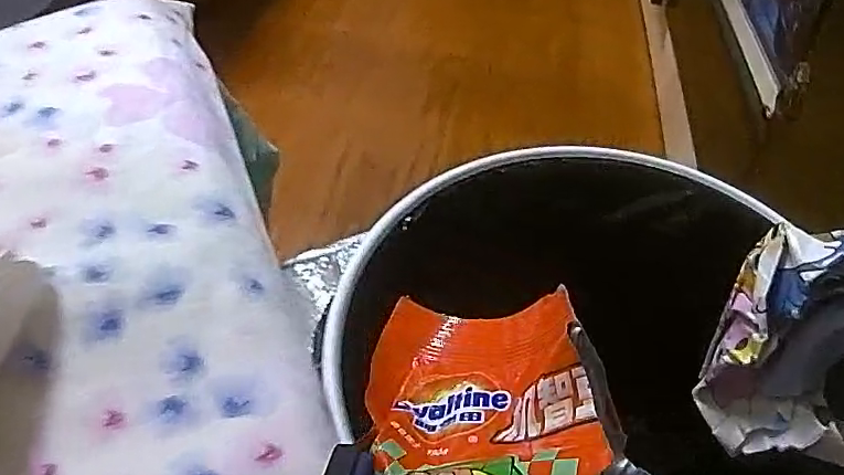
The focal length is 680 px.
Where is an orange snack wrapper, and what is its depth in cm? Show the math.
Location: (485, 412)
Opposite edges: (369, 412), (601, 395)
Size in the image = √((601 − 369)² + (412 − 395)²) = 233 px
Physical size ≈ 4.0 cm
Distance = focal length × physical size / size in the image = 680 × 4.0 / 233 = 11.7 cm
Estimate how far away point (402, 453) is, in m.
0.110
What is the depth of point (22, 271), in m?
0.146
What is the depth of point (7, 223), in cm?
18.1
